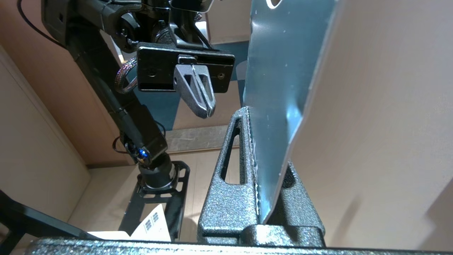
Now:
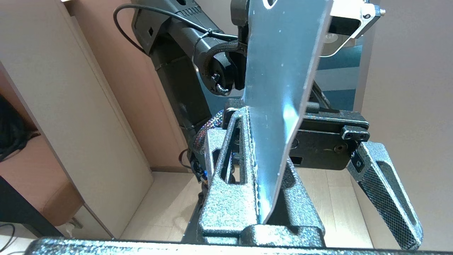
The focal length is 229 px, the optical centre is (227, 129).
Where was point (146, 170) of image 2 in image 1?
[81, 168]
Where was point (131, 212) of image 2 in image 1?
[68, 212]
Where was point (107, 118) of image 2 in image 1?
[28, 115]
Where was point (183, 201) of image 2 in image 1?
[125, 193]
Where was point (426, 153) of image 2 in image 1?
[319, 121]
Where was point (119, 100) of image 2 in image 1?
[41, 96]
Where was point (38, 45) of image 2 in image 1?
out of view
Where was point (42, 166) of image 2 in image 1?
out of view
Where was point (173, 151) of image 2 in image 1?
[110, 145]
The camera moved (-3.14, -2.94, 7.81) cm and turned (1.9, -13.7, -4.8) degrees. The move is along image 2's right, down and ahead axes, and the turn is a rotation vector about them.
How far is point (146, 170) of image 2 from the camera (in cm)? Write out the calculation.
Match in image 1: (81, 168)
Lens distortion: small
Corrected for the turn = (81, 168) rotated by (-1.9, 13.7, 4.8) degrees = (146, 162)
Disparity in y = 162 − 170 = -8 px, too small to triangulate
Estimated depth ≈ 115.3 cm
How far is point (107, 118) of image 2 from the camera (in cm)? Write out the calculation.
Match in image 1: (28, 115)
Lens distortion: small
Corrected for the turn = (28, 115) rotated by (-1.9, 13.7, 4.8) degrees = (110, 112)
Disparity in y = 112 − 118 = -6 px, too small to triangulate
Estimated depth ≈ 94.8 cm
